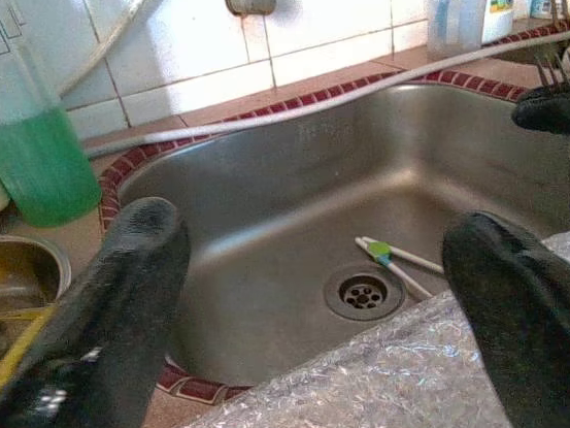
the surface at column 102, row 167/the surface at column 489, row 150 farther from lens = surface at column 489, row 150
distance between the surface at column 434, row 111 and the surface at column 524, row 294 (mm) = 485
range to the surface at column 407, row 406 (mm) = 146
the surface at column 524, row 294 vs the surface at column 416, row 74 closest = surface at column 524, row 294
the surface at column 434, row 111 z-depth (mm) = 513
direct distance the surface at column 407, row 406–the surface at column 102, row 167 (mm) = 361
